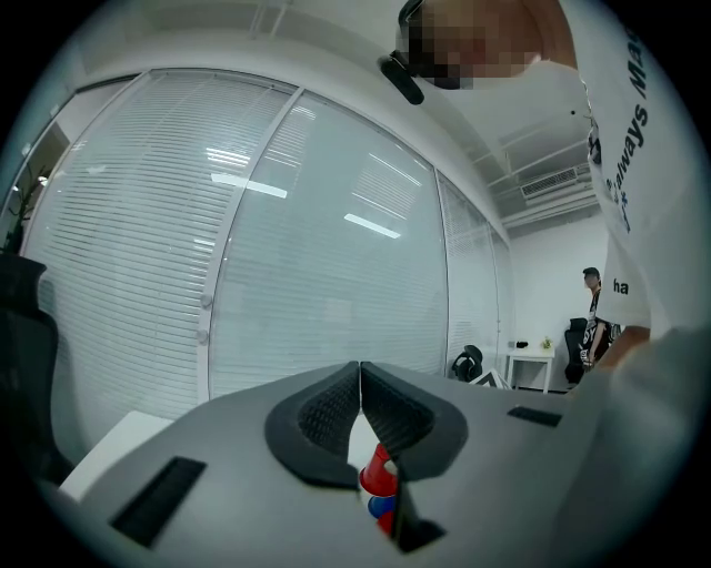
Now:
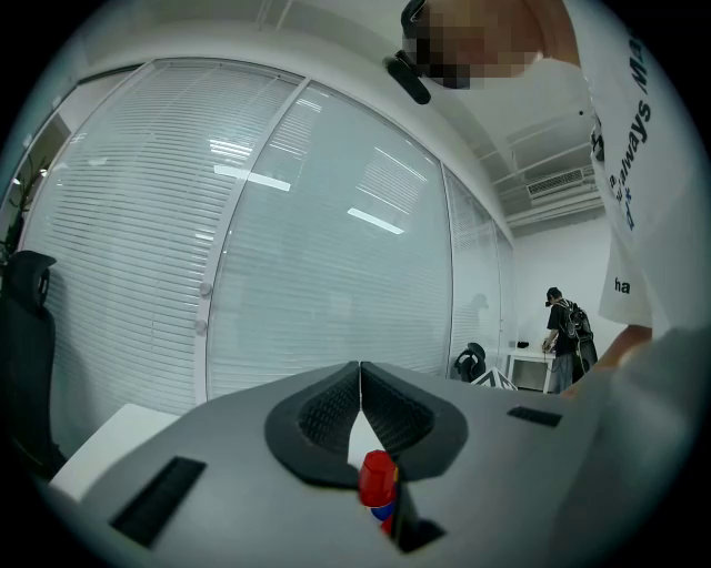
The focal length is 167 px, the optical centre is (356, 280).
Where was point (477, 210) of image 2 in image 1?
[471, 212]
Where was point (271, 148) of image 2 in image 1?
[267, 156]
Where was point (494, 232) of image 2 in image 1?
[490, 234]
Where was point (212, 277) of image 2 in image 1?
[213, 287]
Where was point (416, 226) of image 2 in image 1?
[411, 230]
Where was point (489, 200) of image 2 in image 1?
[483, 202]
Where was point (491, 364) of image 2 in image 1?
[490, 365]
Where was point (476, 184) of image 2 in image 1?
[470, 187]
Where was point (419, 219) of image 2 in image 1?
[414, 223]
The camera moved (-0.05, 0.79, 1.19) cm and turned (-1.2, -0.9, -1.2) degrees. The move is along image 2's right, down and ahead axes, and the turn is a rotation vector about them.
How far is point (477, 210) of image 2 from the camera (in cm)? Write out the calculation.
Match in image 1: (471, 212)
Lens distortion: too large to triangulate
Depth by eye ≈ 130.4 cm
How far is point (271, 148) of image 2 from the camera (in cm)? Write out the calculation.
Match in image 1: (267, 156)
Lens distortion: too large to triangulate
Depth by eye ≈ 47.6 cm
